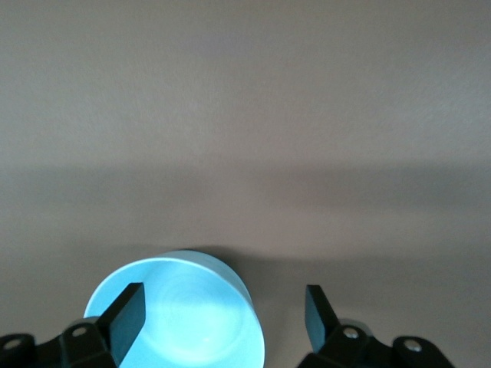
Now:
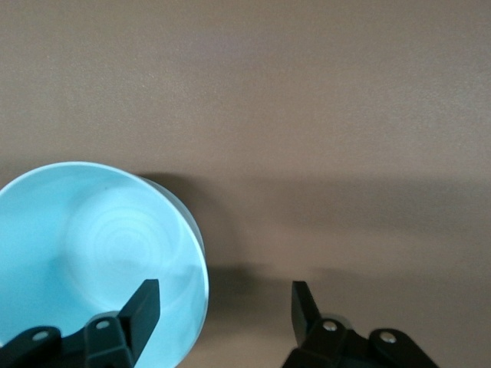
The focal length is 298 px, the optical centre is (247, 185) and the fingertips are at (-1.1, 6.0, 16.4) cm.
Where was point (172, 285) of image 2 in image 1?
[230, 327]
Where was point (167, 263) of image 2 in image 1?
[222, 311]
